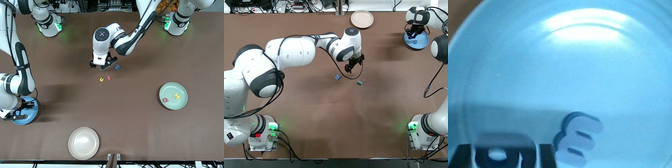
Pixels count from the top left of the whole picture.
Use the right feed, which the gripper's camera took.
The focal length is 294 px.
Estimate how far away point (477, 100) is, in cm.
18.9
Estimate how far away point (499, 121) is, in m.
0.194
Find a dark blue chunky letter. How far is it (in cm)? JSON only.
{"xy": [501, 156], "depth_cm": 16.2}
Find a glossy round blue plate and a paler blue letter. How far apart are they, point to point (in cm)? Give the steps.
Glossy round blue plate: pixel (599, 89), depth ≈ 19.4 cm
Paler blue letter: pixel (577, 139), depth ≈ 19.6 cm
Gap in the image plane ≈ 3.7 cm
Depth gap = 19.6 - 19.4 = 0.2 cm
Distance = √(gap in the image plane² + depth gap²) = √(3.7² + 0.2²) = 3.7 cm
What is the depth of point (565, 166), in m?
0.203
